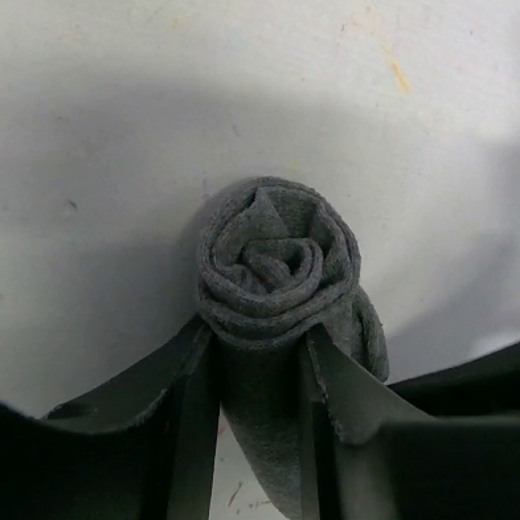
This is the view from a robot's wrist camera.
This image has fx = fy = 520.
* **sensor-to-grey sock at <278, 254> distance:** 14cm
